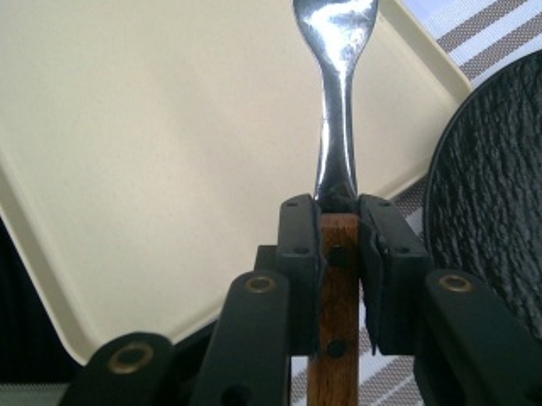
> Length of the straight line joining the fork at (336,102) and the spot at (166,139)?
0.165 metres
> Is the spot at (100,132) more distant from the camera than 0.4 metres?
no
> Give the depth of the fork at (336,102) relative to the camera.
0.094 metres
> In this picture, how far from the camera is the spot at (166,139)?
0.237 metres
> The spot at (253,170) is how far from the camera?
0.225 metres
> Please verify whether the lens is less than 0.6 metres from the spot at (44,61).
yes
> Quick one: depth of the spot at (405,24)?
0.225 metres
